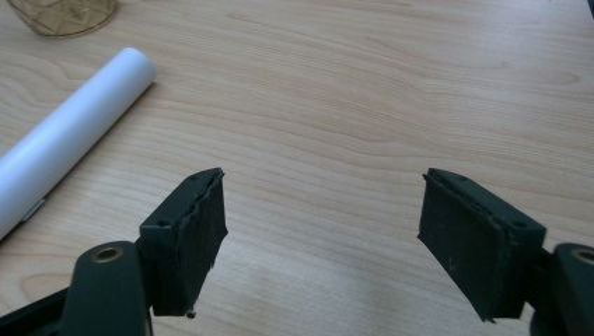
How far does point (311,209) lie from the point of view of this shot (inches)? Somewhere near 6 inches.
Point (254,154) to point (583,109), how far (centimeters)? It's about 20 centimeters.
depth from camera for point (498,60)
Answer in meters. Roughly 0.21 meters.
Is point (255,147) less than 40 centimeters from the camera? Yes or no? yes
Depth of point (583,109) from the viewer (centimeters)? It's about 18 centimeters away.
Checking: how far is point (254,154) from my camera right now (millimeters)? Somewhere near 171 millimeters.
